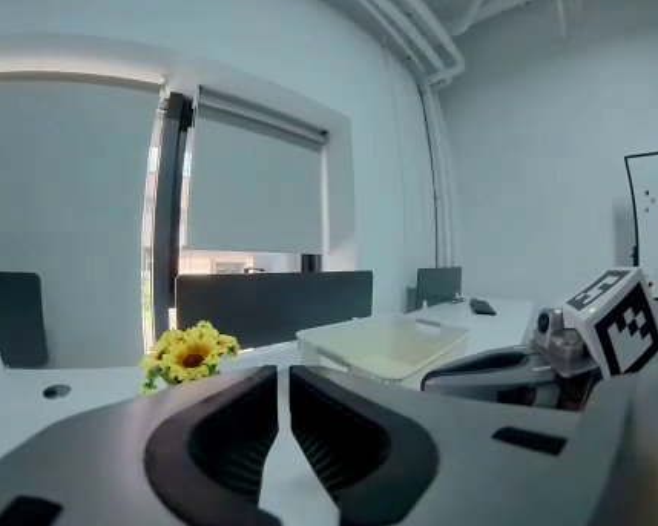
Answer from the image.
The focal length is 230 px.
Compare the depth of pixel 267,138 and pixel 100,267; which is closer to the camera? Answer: pixel 100,267
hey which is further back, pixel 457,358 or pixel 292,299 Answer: pixel 292,299
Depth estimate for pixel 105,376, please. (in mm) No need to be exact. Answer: 360
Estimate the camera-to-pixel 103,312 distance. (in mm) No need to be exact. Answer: 494
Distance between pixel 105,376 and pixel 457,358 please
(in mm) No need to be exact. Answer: 824
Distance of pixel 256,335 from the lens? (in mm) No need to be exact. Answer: 664
